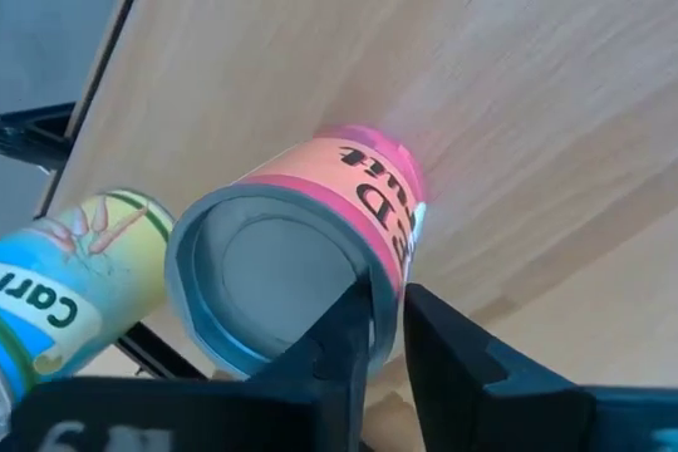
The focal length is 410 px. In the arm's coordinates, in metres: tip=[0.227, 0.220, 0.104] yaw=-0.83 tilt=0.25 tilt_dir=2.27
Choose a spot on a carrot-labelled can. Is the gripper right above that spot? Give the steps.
Carrot-labelled can: at (48, 290)
Spot straight below the gripper: (412, 217)
Error right in the picture ≈ -0.129 m
Error up in the picture ≈ -0.016 m
Picture right, in the arm's axes = (cos(yaw), sin(yaw)) = (cos(-0.83), sin(-0.83)) = (0.675, -0.738)
Picture up, in the arm's axes = (-sin(yaw), cos(yaw)) = (0.738, 0.675)
Move = error right × picture right + error up × picture up = -0.129 × (0.675, -0.738) + (-0.016) × (0.738, 0.675) = (-0.099, 0.084) m
Goal = tip + move = (0.227, 0.220) + (-0.099, 0.084) = (0.128, 0.304) m
Distance to move = √((-0.099)² + 0.084²) = 0.130 m
Lined up (within 0.02 m)? 0.130 ≥ 0.02, so no
